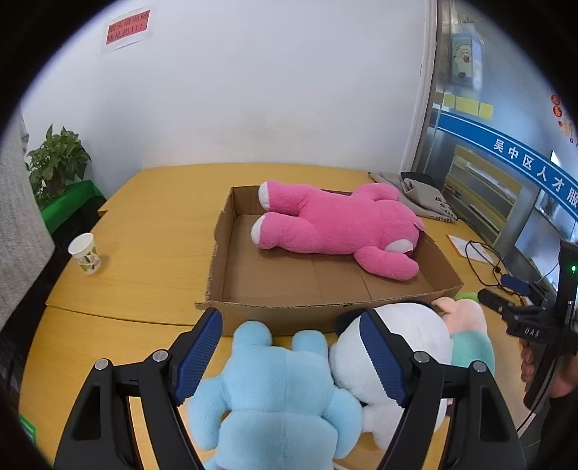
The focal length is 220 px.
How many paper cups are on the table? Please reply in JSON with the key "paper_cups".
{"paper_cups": 1}
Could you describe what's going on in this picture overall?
A wooden table holds an open cardboard box with a pink plush toy lying in it, and more soft toys are gathered in front of the box. A paper cup, a folded grey cloth item and some cables are also on the table, with a leafy plant off to the left. Black gripper fingers reach in from the bottom, and part of another black device with a hand beside it shows at the right.
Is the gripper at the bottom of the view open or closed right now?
The gripper is open.
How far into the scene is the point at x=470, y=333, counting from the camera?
8.8 inches
